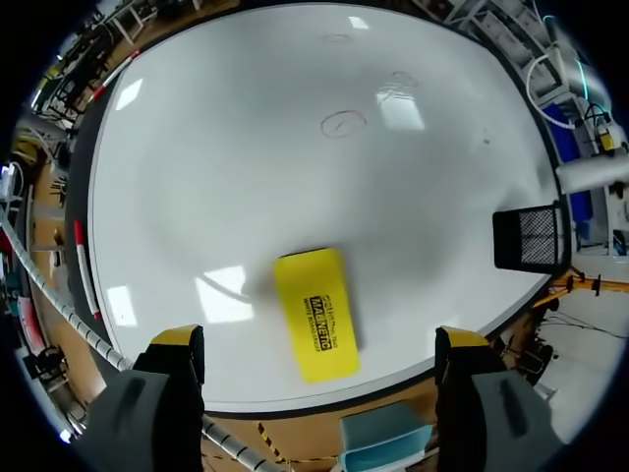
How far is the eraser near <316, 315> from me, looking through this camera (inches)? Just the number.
5.7
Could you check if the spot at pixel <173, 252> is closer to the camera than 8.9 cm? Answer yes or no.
no
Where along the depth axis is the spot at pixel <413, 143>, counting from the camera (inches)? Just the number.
7.2
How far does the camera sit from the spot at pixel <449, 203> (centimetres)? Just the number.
18.4
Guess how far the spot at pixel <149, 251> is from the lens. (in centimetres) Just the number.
15.5
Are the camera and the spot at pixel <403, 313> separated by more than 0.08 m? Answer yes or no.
yes
